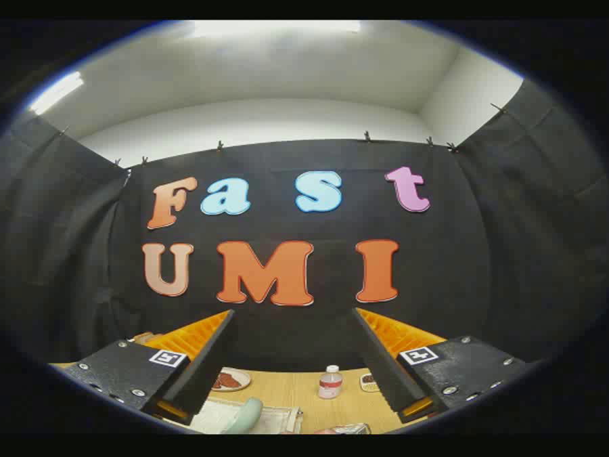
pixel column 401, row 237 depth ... 84.3 cm
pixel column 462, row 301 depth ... 74.4 cm
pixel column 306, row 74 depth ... 140.7 cm
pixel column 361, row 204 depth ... 89.4 cm
